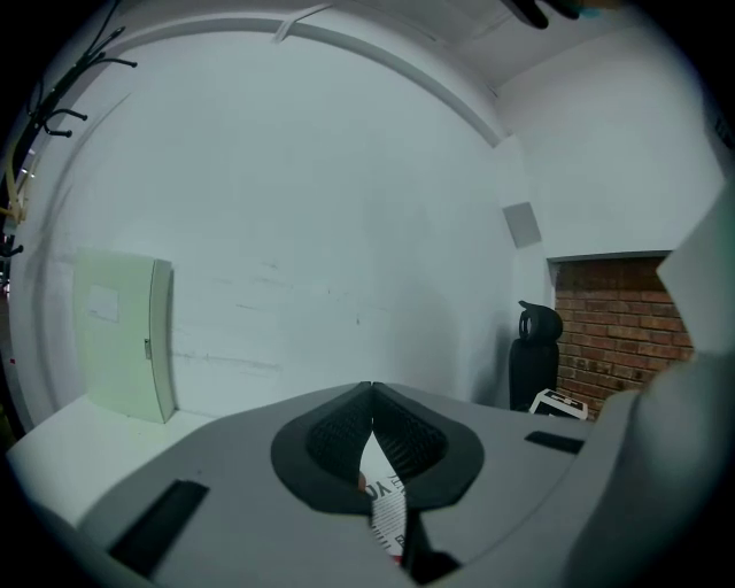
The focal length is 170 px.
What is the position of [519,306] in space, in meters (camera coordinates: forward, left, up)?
(0.817, -0.850, -0.063)

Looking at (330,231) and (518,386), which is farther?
(518,386)

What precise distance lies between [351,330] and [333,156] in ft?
1.439

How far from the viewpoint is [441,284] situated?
520mm

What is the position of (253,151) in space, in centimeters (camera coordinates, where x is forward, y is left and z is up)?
(28.7, 27.2, 33.4)

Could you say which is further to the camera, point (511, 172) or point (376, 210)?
point (511, 172)

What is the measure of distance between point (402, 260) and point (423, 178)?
307mm

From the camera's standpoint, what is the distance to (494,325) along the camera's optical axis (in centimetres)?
67.7

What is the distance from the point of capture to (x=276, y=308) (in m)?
0.325

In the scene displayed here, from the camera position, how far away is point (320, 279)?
0.364m

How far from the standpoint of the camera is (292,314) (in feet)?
1.109

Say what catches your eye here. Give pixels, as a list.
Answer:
- black chair [534,351]

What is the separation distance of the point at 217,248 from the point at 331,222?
0.809ft

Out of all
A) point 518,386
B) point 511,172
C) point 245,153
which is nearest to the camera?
point 245,153

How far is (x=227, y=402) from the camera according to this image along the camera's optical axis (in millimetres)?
272

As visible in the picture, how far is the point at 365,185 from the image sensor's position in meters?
0.410

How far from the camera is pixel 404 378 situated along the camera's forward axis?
1.508 ft

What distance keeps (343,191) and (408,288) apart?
0.300 metres
